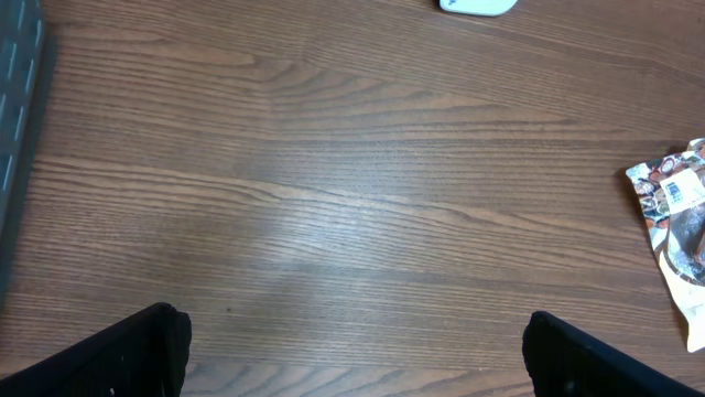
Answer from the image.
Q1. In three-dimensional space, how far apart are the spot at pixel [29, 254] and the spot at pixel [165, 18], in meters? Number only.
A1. 0.234

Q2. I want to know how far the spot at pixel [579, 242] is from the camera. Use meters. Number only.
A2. 0.399

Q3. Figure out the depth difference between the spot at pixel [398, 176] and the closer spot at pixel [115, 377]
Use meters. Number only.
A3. 0.288

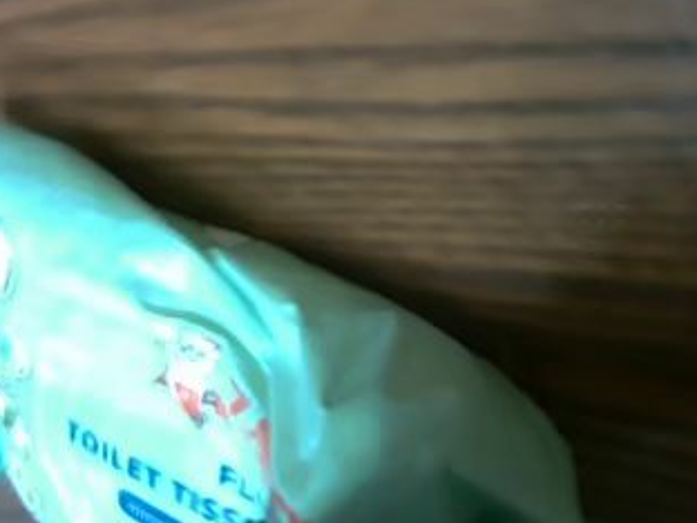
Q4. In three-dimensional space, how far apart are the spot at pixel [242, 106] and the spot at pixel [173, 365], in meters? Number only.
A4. 0.033

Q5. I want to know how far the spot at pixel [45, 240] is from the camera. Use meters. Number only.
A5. 0.097

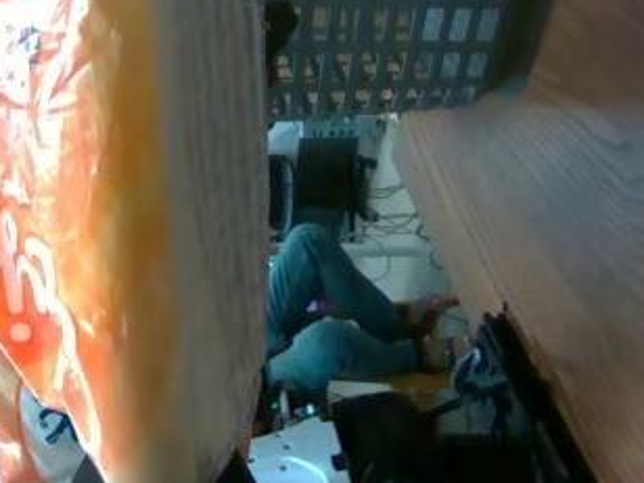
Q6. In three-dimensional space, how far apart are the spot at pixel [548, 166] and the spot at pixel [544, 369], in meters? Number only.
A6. 0.157

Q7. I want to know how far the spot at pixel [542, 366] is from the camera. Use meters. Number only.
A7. 0.569

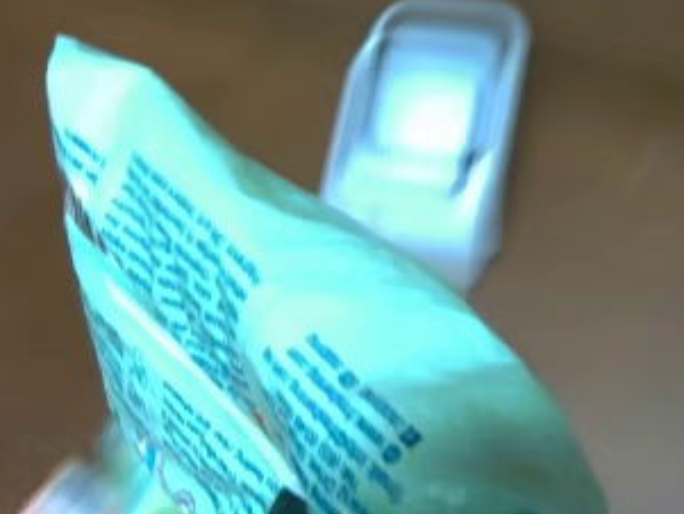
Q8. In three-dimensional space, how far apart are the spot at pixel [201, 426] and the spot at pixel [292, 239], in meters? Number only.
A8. 0.036

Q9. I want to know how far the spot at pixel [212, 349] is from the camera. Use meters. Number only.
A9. 0.098

